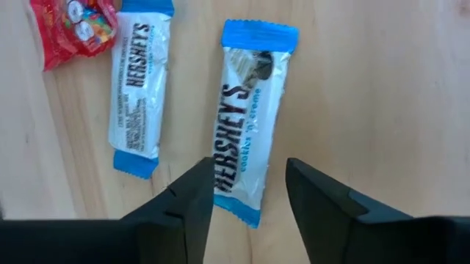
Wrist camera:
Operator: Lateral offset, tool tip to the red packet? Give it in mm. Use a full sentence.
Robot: The lateral offset of the red packet from the gripper fingertips is 87 mm left.
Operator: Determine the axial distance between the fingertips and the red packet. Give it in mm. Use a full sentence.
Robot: The approach depth from the fingertips to the red packet is about 32 mm.
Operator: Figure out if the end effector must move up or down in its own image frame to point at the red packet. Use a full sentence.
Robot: Aiming the end effector at the red packet requires, in the camera image, a move up.
